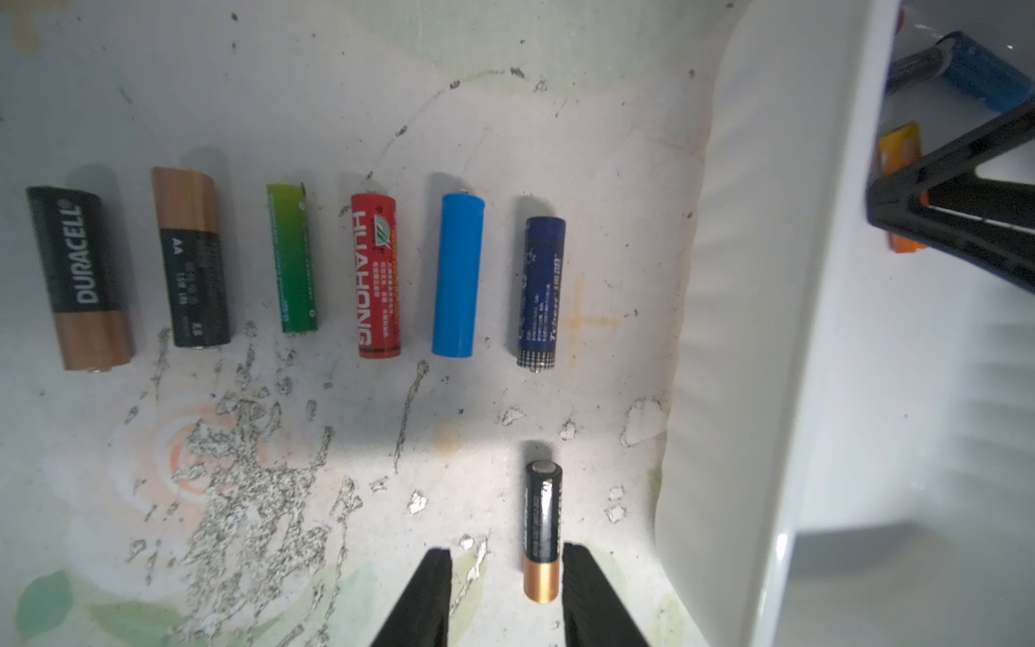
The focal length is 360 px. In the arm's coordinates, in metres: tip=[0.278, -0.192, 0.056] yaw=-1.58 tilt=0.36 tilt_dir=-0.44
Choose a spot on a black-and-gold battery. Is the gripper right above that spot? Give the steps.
Black-and-gold battery: pixel (540, 470)
Where the gripper would land: (489, 466)
Error right in the image ~ 0.018 m
Error up in the image ~ 0.001 m
Image right, in the arm's axes = (cos(yaw), sin(yaw)) = (cos(-1.58), sin(-1.58)) = (-0.009, -1.000)
Image up, in the arm's axes = (-sin(yaw), cos(yaw)) = (1.000, -0.009)
Move = error right * image right + error up * image up = 0.018 * (-0.009, -1.000) + 0.001 * (1.000, -0.009) = (0.001, -0.018) m
Goal = tip + move = (0.278, -0.192) + (0.001, -0.018) = (0.279, -0.210) m
Length of the move = sqrt(0.001**2 + (-0.018)**2) = 0.018 m
Lined up (within 0.02 m)? 0.018 < 0.02, so yes
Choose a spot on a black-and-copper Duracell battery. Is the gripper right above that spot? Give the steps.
Black-and-copper Duracell battery: pixel (185, 190)
Where the gripper would land: (489, 466)
Error right in the image ~ -0.087 m
Error up in the image ~ 0.089 m
Image right, in the arm's axes = (cos(yaw), sin(yaw)) = (cos(-1.58), sin(-1.58)) = (-0.009, -1.000)
Image up, in the arm's axes = (-sin(yaw), cos(yaw)) = (1.000, -0.009)
Move = error right * image right + error up * image up = -0.087 * (-0.009, -1.000) + 0.089 * (1.000, -0.009) = (0.090, 0.086) m
Goal = tip + move = (0.278, -0.192) + (0.090, 0.086) = (0.368, -0.106) m
Length of the move = sqrt(0.090**2 + 0.086**2) = 0.124 m
Lined up (within 0.02 m)? 0.124 >= 0.02, so no
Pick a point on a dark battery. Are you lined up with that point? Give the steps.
Dark battery: pixel (544, 227)
Where the gripper would land: (489, 466)
Error right in the image ~ 0.017 m
Error up in the image ~ 0.081 m
Image right, in the arm's axes = (cos(yaw), sin(yaw)) = (cos(-1.58), sin(-1.58)) = (-0.009, -1.000)
Image up, in the arm's axes = (-sin(yaw), cos(yaw)) = (1.000, -0.009)
Move = error right * image right + error up * image up = 0.017 * (-0.009, -1.000) + 0.081 * (1.000, -0.009) = (0.081, -0.018) m
Goal = tip + move = (0.278, -0.192) + (0.081, -0.018) = (0.359, -0.210) m
Length of the move = sqrt(0.081**2 + (-0.018)**2) = 0.083 m
Lined up (within 0.02 m)? 0.083 >= 0.02, so no
